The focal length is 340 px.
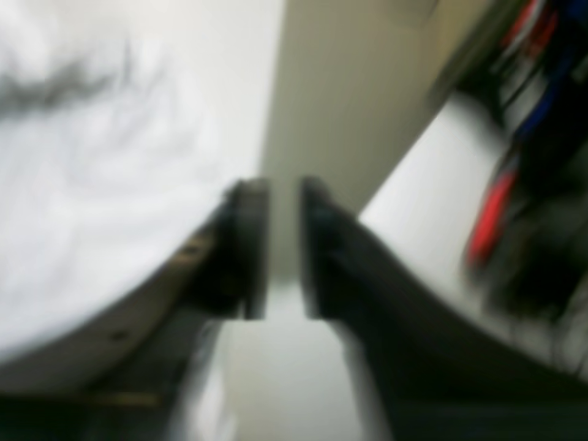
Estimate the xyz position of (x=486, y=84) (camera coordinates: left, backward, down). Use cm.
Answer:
(-19.6, -34.9, -13.9)

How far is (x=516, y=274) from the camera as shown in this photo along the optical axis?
30.4 centimetres

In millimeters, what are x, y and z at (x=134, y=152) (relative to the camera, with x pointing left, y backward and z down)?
(143, -294, -60)

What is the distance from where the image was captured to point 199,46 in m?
0.329

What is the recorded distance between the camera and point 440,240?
12.63 inches

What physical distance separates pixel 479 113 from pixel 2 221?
0.451m

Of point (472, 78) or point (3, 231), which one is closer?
point (3, 231)

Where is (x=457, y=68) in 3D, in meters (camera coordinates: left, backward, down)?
(-0.172, -0.359, -0.160)

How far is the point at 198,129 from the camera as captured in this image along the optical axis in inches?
12.13

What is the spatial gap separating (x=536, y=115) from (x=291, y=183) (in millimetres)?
253

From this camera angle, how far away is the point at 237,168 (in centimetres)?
30.5

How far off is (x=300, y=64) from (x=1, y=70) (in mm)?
278

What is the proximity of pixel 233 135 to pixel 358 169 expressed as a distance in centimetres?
12.4

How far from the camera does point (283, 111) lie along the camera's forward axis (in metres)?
0.327

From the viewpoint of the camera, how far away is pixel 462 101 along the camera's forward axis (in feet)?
1.185

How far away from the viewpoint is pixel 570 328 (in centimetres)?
29.7

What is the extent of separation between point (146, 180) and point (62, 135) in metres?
0.084

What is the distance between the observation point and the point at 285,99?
330mm

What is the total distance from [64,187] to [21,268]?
72mm
